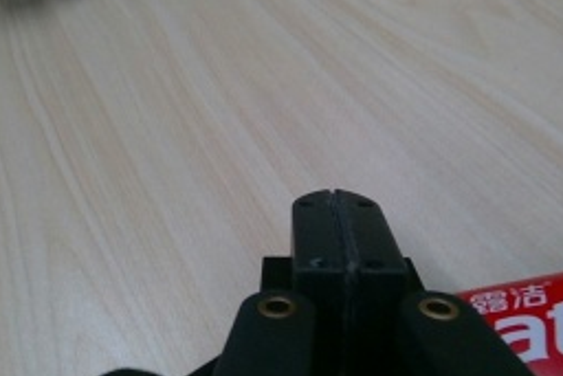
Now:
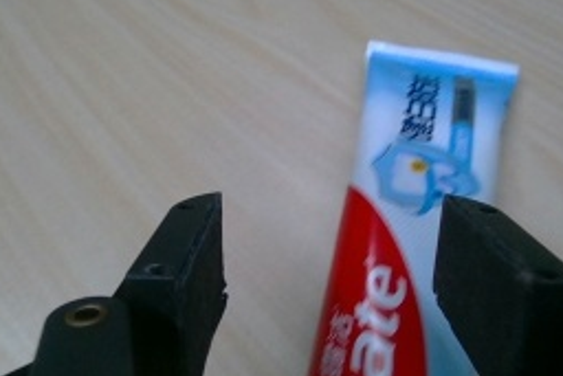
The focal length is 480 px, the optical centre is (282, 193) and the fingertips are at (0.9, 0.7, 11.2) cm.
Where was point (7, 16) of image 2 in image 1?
[170, 24]
